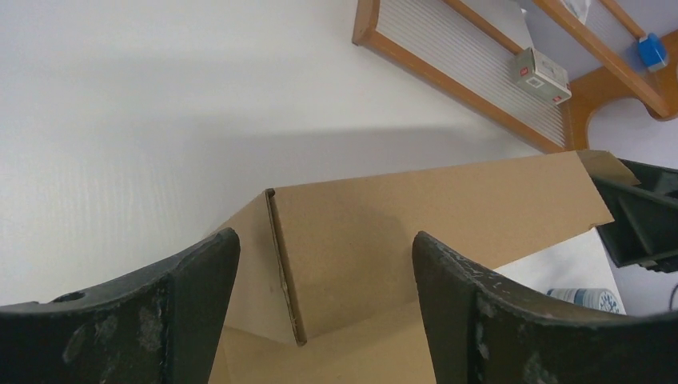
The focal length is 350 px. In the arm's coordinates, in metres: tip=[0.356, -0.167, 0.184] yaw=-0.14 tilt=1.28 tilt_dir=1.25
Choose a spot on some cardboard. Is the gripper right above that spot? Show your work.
Cardboard: at (325, 232)
Where the gripper would land: (323, 234)
Error right in the picture ≈ -0.009 m
Error up in the picture ≈ -0.003 m
Picture right, in the arm's axes = (cos(yaw), sin(yaw)) = (cos(-0.14), sin(-0.14)) = (0.990, -0.140)
Picture up, in the arm's axes = (-sin(yaw), cos(yaw)) = (0.140, 0.990)
Move = error right × picture right + error up × picture up = -0.009 × (0.990, -0.140) + (-0.003) × (0.140, 0.990) = (-0.009, -0.002) m
Goal = tip + move = (0.356, -0.167) + (-0.009, -0.002) = (0.347, -0.169) m
Distance to move = √((-0.009)² + (-0.002)²) = 0.009 m
Lined up (within 0.02 m)? 0.009 < 0.02, so yes
